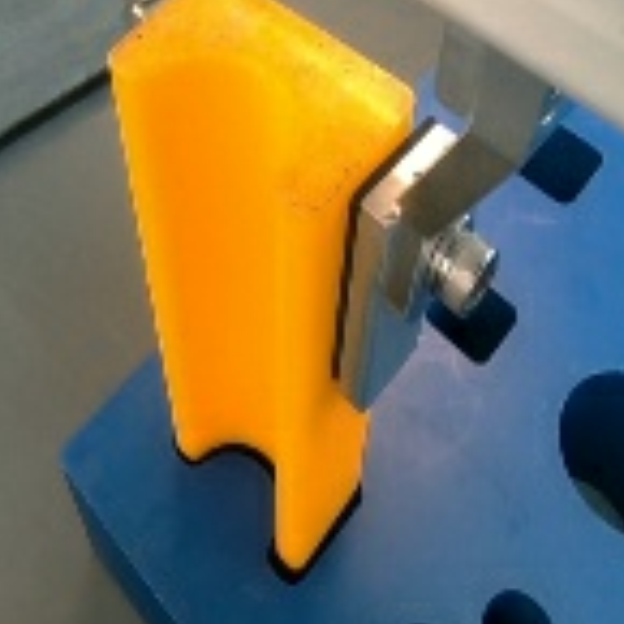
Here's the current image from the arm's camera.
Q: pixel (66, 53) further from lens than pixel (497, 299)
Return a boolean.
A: True
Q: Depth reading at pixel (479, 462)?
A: 7.7 in.
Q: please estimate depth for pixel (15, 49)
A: 12.7 in.
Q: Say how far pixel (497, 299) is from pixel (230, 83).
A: 5.2 in.
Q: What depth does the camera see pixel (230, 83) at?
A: 5.0 in.
